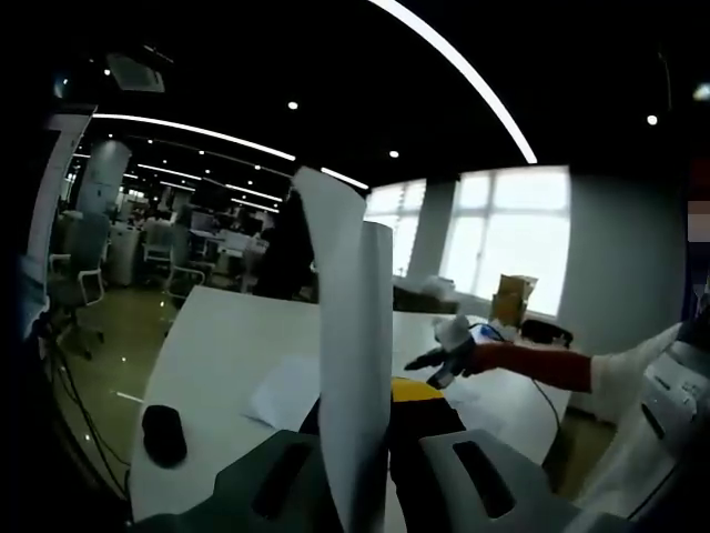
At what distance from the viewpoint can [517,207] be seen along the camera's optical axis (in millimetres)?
2489

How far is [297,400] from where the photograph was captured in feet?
1.205

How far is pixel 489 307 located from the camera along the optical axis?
8.422ft

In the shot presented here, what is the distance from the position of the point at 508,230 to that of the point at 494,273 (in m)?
0.577

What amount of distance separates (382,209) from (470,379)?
4379mm

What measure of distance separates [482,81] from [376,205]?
3740mm

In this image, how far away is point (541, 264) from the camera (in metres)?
2.146

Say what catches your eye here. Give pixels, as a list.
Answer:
- upright sheet [353, 366]

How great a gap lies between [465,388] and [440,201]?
3.330 m

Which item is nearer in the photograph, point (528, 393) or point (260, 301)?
point (528, 393)

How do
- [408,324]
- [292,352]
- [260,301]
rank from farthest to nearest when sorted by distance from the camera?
[408,324], [260,301], [292,352]

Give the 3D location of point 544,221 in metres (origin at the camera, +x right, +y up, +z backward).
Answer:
(1.954, 0.543, -2.182)

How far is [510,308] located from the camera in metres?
1.626

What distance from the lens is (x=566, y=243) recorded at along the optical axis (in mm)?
1929

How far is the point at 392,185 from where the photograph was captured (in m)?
4.614

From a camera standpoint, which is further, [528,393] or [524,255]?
[524,255]

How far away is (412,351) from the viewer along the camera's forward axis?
2.699 feet

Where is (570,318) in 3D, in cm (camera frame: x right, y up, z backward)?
(200.1, -51.5, -175.2)
